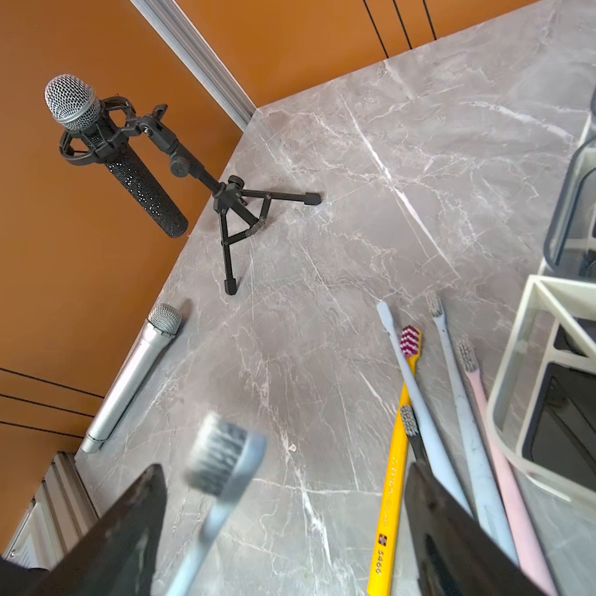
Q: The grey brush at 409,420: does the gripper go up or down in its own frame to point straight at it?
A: Down.
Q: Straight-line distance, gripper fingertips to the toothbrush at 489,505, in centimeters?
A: Approx. 17.9 cm.
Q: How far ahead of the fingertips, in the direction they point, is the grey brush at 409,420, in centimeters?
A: Approx. 11.9 cm.
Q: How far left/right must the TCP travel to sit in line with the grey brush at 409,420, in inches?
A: 3.6 in right.
